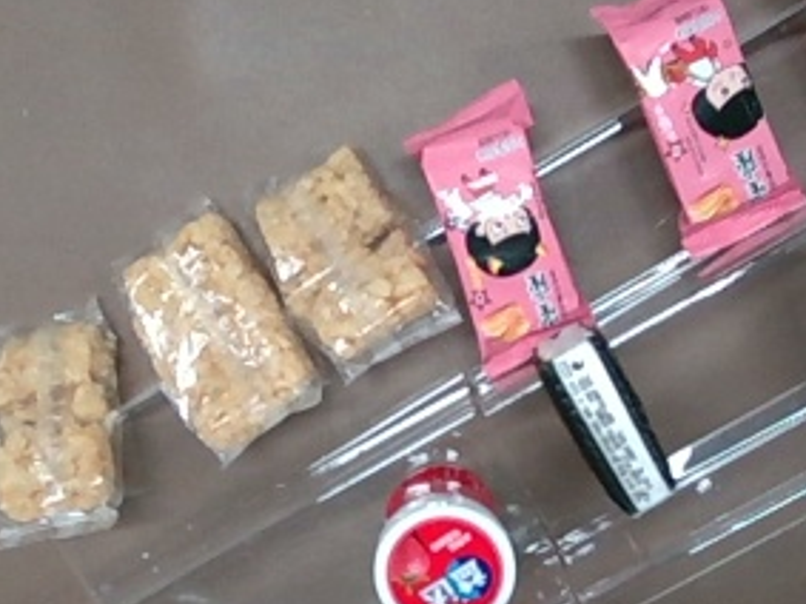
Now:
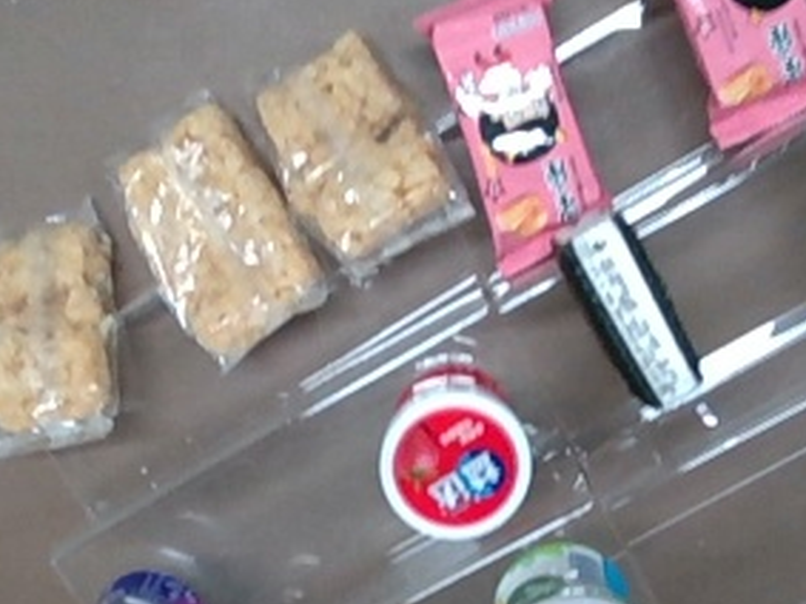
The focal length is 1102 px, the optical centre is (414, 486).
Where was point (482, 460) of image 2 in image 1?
[470, 566]
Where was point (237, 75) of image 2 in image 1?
[237, 184]
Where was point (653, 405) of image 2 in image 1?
[629, 511]
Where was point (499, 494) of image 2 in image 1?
[486, 596]
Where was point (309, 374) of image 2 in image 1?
[304, 466]
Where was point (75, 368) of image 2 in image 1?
[82, 463]
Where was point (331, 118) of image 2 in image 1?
[326, 228]
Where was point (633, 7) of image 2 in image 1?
[609, 125]
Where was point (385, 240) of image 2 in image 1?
[377, 344]
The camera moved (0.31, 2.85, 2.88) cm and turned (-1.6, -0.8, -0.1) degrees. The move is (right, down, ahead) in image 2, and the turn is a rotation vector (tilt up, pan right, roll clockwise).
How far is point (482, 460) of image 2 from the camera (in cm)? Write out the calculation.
Same point in image 1: (470, 566)
Lens distortion: small
With the camera's turn undone = (470, 566) rotated by (1.6, 0.8, 0.1) degrees = (485, 535)
Parallax in y = 535 − 460 = 75 px
Pixels from centre = 535 − 486 = 49 px
Depth = (focal length × move down − pixels from centre × move ahead) ÷ parallax = (1102 × 2.85 − 49 × 2.88) ÷ 75 = (3140.7 − 141.12) ÷ 75 = 2999.58 ÷ 75 = 40.0 cm
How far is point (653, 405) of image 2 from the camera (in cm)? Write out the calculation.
Same point in image 1: (629, 511)
Lens distortion: small
With the camera's turn undone = (629, 511) rotated by (1.6, 0.8, 0.1) degrees = (645, 481)
Parallax in y = 481 − 405 = 76 px
Pixels from centre = 481 − 486 = -5 px
Depth = (focal length × move down − pixels from centre × move ahead) ÷ parallax = (1102 × 2.85 − (-5) × 2.88) ÷ 76 = (3140.7 − (-14.4)) ÷ 76 = 3155.1 ÷ 76 = 41.5 cm
